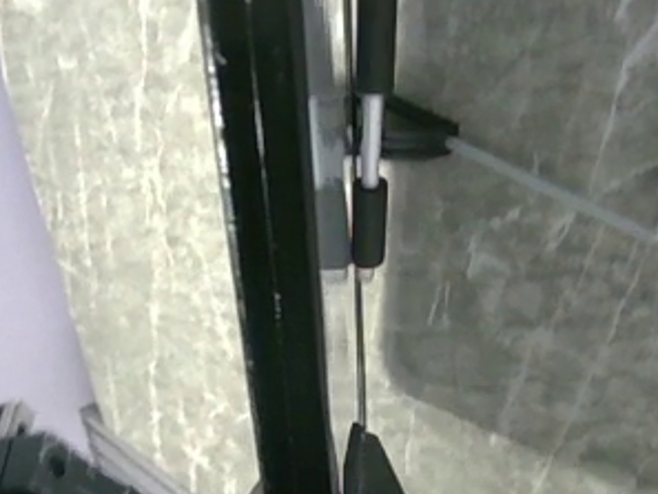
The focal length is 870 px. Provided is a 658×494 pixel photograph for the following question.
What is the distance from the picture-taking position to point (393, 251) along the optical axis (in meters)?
0.411

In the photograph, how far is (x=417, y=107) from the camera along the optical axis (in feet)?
1.190

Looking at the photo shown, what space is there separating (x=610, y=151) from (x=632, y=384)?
0.089 m

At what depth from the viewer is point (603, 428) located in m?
0.339

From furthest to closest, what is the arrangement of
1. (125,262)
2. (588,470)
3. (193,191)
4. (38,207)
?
(38,207), (125,262), (193,191), (588,470)

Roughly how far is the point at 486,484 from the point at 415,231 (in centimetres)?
12.7

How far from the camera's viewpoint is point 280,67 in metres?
0.065

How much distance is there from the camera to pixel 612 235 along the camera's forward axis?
12.13 inches

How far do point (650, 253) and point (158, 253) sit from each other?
0.396 meters

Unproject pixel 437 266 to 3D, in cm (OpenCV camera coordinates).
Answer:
(4.9, 0.9, 38.9)

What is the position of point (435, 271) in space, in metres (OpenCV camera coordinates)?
(0.048, 0.011, 0.391)

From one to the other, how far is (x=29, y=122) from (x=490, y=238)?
50.1 cm

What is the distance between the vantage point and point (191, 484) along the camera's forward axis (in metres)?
0.729

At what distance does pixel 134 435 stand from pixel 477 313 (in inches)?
20.20

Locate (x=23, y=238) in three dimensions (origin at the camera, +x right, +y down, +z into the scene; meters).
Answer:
(-0.280, -0.007, 0.817)

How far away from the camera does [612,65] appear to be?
28.9 centimetres

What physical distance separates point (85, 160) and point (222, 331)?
0.605ft

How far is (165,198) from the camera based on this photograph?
58.4 centimetres

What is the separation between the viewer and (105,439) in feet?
2.844

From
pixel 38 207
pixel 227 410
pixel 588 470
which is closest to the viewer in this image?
pixel 588 470

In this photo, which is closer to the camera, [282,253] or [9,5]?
[282,253]

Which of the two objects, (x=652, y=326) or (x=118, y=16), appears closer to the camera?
(x=652, y=326)

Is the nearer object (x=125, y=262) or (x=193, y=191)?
(x=193, y=191)
